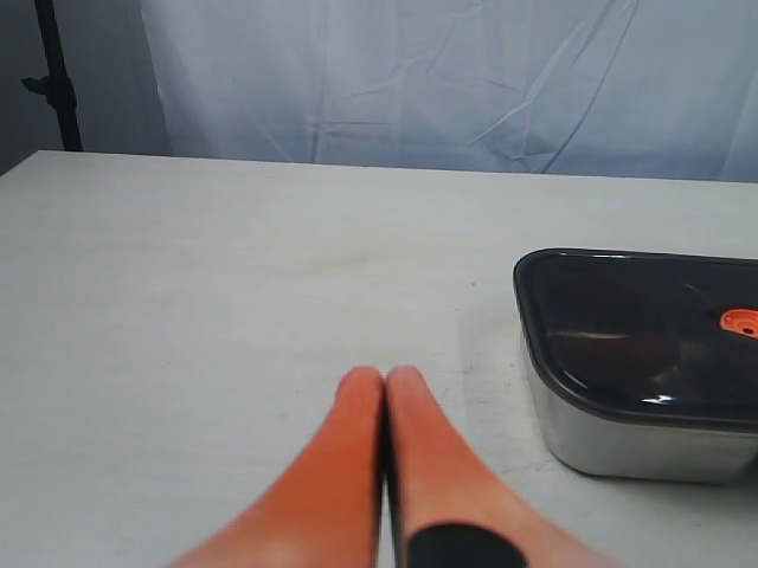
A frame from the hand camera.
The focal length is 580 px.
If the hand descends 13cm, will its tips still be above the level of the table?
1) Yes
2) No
1

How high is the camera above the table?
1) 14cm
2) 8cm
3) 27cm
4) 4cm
3

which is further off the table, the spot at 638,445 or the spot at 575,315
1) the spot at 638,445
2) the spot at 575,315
2

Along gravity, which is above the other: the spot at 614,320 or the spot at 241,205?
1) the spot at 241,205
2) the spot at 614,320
2

